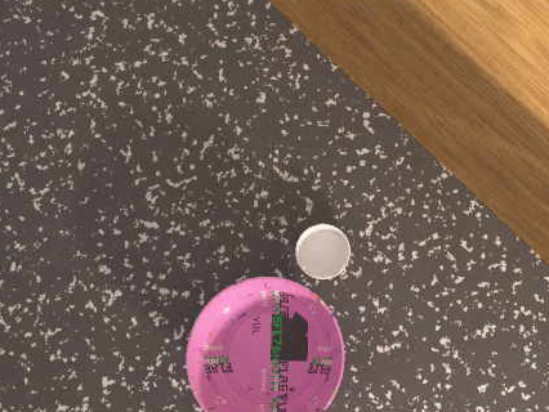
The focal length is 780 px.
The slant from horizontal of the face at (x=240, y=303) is 59 deg.
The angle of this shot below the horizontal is 80 deg.
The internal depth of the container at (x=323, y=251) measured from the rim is 2.8 cm.
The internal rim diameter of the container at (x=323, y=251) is 6.3 cm.
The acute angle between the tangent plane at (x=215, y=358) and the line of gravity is 36 deg.
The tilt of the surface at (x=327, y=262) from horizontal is 0 deg.
